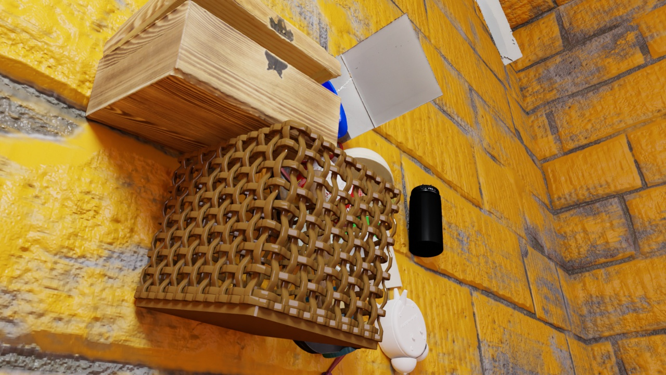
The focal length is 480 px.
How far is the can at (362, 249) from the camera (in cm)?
93.8
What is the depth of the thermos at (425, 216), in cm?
126.3
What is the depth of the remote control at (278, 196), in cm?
83.8
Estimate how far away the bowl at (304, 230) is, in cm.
87.2
